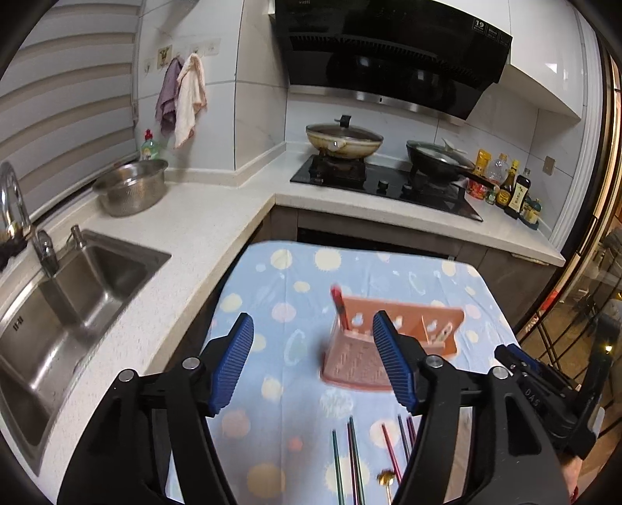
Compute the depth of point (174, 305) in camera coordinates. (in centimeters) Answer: 34.7 centimeters, roughly.
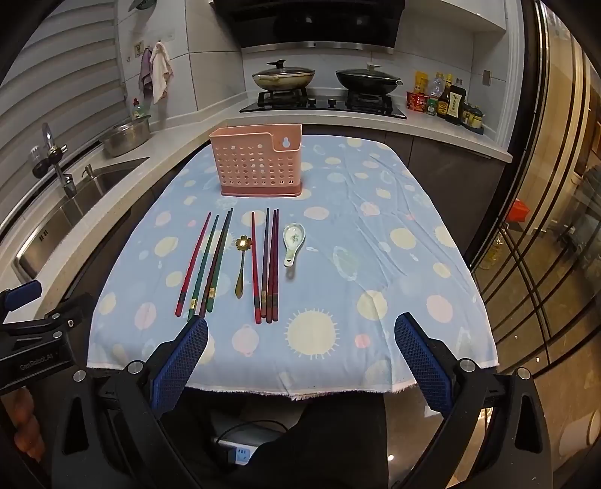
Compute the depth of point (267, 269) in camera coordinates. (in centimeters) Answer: 35.1 centimeters, roughly.
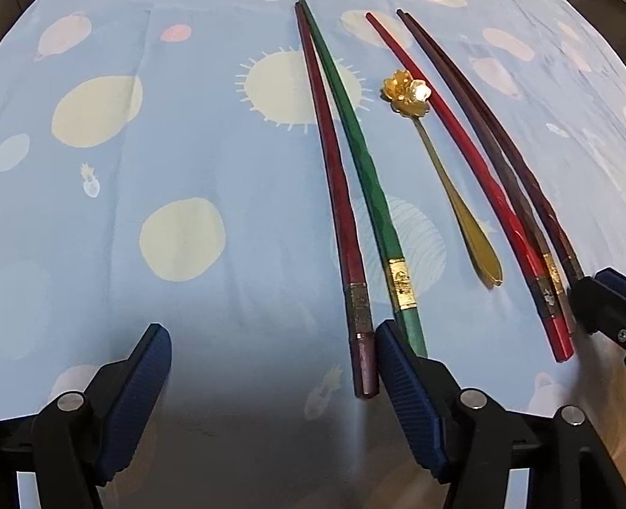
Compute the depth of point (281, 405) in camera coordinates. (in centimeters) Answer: 11.4 centimeters, roughly.
